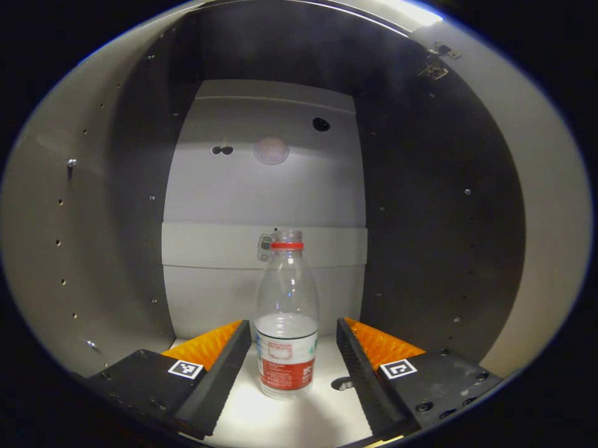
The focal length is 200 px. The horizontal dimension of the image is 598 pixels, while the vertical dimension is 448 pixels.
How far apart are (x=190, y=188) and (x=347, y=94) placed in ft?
1.398

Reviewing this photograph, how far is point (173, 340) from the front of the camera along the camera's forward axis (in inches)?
9.25

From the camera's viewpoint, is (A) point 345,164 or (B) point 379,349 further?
(A) point 345,164

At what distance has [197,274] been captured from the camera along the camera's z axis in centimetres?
26.7

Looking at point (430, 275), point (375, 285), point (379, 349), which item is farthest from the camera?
point (375, 285)

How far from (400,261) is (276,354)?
0.222 m

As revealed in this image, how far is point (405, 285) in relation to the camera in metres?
0.247

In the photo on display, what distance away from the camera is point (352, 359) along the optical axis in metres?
0.091

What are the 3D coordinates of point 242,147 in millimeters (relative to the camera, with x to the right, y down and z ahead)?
(-94, -147, 305)

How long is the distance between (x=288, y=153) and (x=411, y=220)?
0.763ft

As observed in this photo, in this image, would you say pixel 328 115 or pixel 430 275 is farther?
pixel 328 115

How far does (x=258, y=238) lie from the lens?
0.293 meters

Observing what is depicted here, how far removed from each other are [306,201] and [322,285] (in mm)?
161

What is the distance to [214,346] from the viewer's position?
3.73 inches

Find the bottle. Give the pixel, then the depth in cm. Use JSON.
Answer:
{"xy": [286, 323], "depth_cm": 15.1}

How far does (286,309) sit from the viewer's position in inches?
6.13

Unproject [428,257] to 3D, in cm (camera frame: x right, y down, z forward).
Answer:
(16.5, 4.8, 21.2)

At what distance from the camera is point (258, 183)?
0.305 meters
